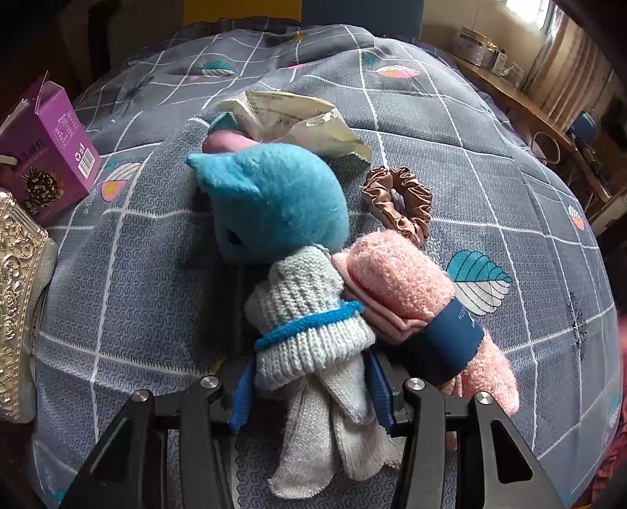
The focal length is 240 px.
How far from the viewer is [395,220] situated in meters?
0.123

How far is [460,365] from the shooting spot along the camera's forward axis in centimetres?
8.3

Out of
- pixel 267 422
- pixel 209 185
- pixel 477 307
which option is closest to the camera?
pixel 209 185

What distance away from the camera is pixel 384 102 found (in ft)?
0.719

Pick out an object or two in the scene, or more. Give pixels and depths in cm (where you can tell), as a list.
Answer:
- brown scrunchie (400,200): 15.8 cm
- pink fuzzy roll (400,282): 9.5 cm
- purple box (51,153)
- blue plush toy (274,200): 8.6 cm

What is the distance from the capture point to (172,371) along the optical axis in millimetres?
109

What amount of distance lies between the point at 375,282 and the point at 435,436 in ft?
0.213

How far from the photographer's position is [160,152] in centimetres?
15.6

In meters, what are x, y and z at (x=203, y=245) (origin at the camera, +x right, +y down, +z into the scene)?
(-0.069, -0.018, 0.142)

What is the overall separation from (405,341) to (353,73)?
33.4 centimetres

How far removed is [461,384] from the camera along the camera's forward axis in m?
0.081

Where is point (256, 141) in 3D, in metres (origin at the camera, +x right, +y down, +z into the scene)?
(-0.039, -0.093, 0.148)

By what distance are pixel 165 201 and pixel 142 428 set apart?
160 millimetres

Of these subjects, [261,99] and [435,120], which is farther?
[435,120]

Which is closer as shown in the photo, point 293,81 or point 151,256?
point 151,256

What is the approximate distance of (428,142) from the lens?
8.00 inches

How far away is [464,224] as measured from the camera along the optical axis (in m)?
0.163

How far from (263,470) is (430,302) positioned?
116mm
